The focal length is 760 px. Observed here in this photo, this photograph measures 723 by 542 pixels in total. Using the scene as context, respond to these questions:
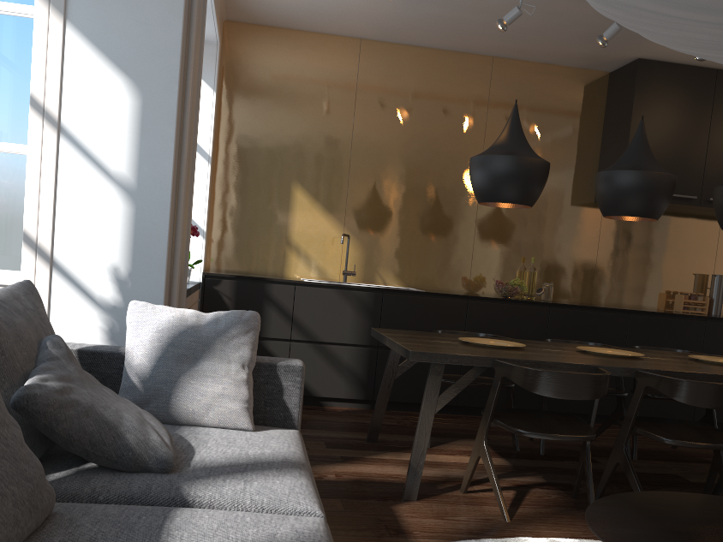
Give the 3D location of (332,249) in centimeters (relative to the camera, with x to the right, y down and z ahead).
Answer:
(-23, -17, 606)

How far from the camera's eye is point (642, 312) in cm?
571

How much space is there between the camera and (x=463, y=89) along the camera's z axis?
619 centimetres

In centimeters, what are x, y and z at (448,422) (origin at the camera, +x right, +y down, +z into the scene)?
(61, 106, 523)

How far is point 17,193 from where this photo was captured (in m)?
19.9

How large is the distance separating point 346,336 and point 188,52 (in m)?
2.62

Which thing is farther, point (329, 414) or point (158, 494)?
point (329, 414)

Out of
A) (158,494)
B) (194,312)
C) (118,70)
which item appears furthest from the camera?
(118,70)

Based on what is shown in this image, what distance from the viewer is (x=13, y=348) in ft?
6.50

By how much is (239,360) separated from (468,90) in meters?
4.17

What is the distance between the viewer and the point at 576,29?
5.41m

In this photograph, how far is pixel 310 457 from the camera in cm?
394

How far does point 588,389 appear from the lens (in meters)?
3.18

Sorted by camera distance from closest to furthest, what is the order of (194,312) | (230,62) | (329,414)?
(194,312) → (329,414) → (230,62)

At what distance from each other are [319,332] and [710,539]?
3.80m

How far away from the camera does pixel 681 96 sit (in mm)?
5961

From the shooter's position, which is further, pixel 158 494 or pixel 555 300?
pixel 555 300

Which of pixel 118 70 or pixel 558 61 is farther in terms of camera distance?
pixel 558 61

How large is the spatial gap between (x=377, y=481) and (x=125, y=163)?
6.07 ft

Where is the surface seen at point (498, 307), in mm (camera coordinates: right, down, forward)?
(999, 271, 5545)

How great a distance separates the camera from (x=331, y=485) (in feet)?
11.4

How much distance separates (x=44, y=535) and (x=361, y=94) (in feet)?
16.5

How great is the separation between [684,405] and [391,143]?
3047mm
